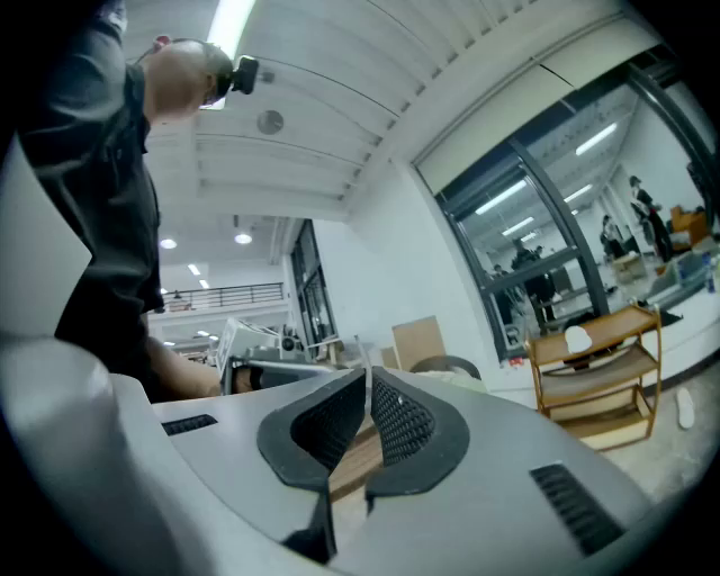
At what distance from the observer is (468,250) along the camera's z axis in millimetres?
1466

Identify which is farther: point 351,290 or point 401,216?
point 351,290

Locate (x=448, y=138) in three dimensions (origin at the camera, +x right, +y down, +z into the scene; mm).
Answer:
(854, -1527, 1329)

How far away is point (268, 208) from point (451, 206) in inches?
81.63

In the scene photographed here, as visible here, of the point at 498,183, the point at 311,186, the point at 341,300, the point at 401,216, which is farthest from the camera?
the point at 341,300

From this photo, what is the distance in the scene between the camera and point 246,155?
53.18 inches

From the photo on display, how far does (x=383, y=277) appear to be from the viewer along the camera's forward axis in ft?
6.473

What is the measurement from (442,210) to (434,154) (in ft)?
2.139

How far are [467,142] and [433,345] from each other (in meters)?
1.947

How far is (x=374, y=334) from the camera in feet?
7.099

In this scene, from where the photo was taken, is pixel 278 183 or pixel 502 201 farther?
pixel 278 183

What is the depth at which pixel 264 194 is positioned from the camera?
181.9 centimetres

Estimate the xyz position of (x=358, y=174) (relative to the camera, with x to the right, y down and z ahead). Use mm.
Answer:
(-97, -1517, 2071)

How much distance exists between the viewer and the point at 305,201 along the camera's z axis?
209.6 centimetres

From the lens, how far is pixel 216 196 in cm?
149.5

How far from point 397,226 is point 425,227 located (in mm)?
353

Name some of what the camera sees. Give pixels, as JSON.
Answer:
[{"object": "floor slipper", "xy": [686, 408]}]

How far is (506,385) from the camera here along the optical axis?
92.6 centimetres
